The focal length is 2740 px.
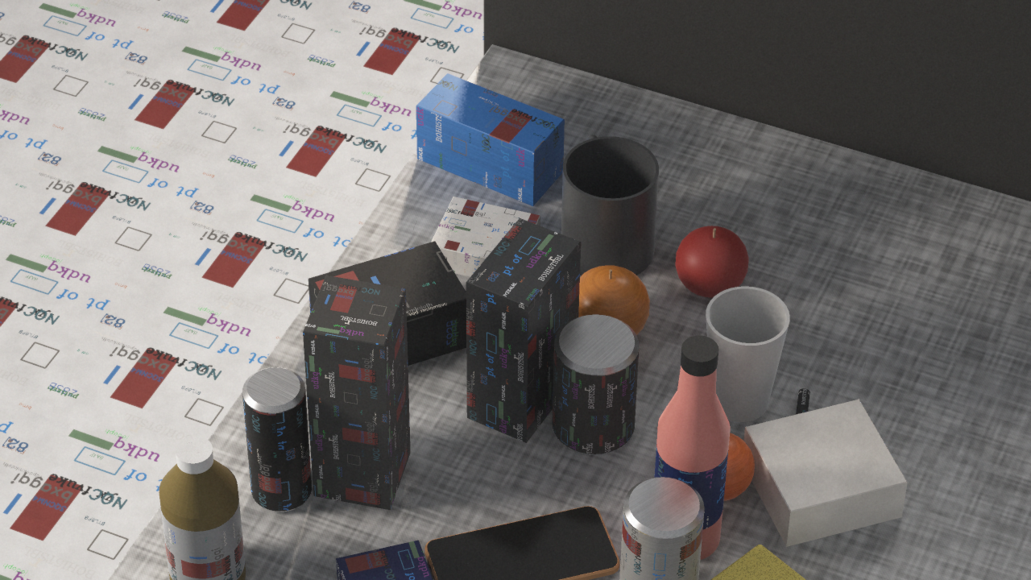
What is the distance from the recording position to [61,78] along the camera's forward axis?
4177mm

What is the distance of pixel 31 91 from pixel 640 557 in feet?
7.053

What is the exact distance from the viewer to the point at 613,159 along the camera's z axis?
2.606 metres

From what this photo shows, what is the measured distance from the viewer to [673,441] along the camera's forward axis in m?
2.258

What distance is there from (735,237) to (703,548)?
1.142ft

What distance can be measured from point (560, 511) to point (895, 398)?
335 millimetres

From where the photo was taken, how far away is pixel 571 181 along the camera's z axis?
2599 mm

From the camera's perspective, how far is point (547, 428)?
2.463 metres

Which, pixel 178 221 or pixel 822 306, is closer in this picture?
pixel 822 306

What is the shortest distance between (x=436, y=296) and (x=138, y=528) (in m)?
1.164

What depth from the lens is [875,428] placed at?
240.2 cm

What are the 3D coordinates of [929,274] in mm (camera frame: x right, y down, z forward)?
(393, -15, 2609)

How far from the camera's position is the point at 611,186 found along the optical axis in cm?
263.0

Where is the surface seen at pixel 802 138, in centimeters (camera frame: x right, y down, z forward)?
(28.8, -15.2, 274.8)

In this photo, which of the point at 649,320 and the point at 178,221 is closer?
the point at 649,320

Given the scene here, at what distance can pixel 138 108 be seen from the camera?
4.129m

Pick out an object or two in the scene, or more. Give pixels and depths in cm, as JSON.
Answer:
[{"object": "box", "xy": [490, 139], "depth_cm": 264.5}]

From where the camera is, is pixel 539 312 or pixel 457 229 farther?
pixel 457 229
